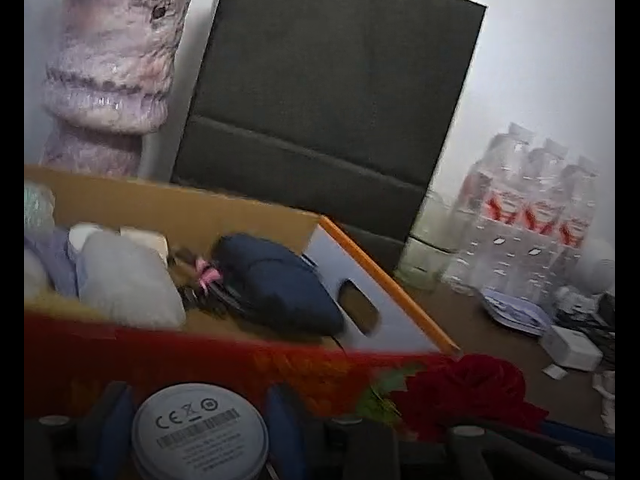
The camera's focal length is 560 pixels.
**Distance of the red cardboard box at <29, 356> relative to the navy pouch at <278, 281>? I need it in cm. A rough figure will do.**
22

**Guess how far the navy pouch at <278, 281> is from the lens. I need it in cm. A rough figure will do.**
43

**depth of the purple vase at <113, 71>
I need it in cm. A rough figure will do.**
47

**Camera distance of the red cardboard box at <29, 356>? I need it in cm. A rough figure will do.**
24

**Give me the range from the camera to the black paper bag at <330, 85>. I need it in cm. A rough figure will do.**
54

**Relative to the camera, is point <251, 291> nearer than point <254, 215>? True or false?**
True

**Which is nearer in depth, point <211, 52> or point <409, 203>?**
point <211, 52>

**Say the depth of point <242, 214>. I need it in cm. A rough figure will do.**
51

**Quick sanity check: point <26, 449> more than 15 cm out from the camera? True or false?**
False

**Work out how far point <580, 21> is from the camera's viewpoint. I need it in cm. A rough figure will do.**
66

